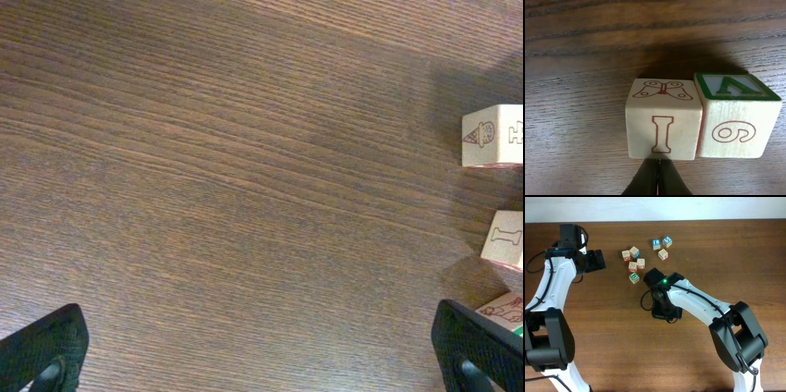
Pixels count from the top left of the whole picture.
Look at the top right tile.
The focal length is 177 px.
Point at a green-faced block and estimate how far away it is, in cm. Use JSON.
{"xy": [737, 116], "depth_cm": 6.8}
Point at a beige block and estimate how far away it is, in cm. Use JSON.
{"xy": [663, 127], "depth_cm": 7.2}
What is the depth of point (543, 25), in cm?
8.4
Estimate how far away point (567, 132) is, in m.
0.115
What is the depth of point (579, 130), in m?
0.114
